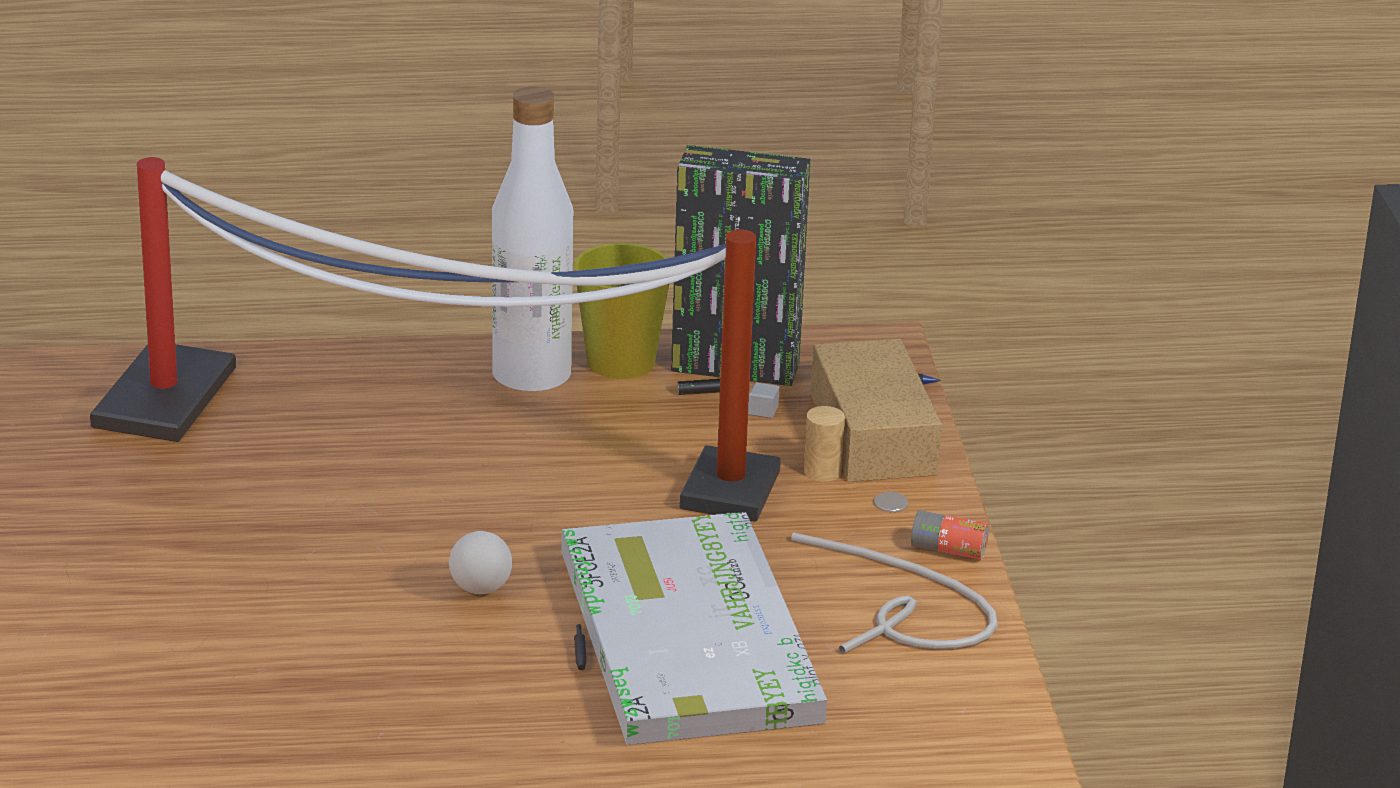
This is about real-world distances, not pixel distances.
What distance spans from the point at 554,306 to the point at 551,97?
0.533 feet

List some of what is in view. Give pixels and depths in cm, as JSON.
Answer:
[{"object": "cylinder", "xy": [824, 443], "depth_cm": 236.3}, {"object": "battery", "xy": [698, 386], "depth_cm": 247.5}]

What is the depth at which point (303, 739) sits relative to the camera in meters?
2.09

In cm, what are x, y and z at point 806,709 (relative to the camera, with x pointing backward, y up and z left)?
(-211.6, -20.3, -6.8)

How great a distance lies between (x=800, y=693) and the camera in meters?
2.12

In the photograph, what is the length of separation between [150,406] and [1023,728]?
705mm

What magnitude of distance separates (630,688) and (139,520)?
0.41 meters

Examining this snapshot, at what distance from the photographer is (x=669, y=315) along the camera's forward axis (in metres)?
3.83

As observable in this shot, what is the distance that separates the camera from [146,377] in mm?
2448

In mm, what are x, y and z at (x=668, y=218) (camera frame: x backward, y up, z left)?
(-4038, 215, 39)

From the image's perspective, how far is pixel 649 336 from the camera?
2.48 m

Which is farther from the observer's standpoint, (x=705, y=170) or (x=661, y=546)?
(x=705, y=170)

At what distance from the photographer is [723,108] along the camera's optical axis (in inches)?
169.70

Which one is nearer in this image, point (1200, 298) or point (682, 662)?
point (682, 662)

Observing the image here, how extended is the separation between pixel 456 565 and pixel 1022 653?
0.39 m

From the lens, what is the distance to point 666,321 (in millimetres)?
3816

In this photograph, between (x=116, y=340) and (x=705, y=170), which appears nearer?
(x=705, y=170)

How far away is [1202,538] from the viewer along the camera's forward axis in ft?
11.32
